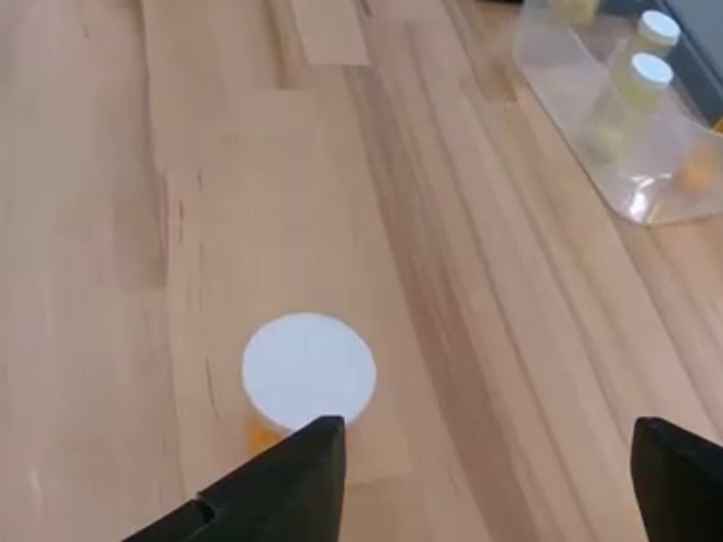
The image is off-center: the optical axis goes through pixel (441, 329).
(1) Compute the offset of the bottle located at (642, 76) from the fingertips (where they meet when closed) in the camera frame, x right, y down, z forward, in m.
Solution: [0.109, -0.167, 0.265]
